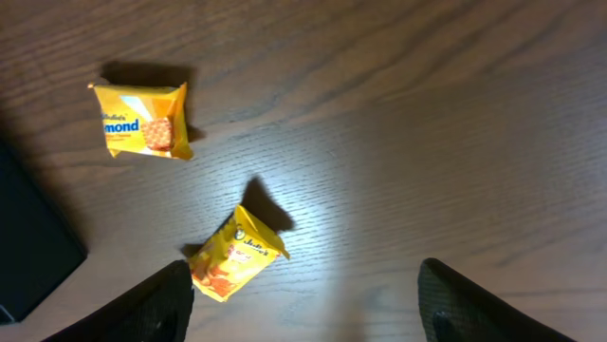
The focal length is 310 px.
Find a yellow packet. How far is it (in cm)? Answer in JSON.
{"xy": [142, 110], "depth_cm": 21.8}
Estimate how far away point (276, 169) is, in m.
0.257
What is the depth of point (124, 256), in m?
0.317
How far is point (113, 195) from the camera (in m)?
0.285
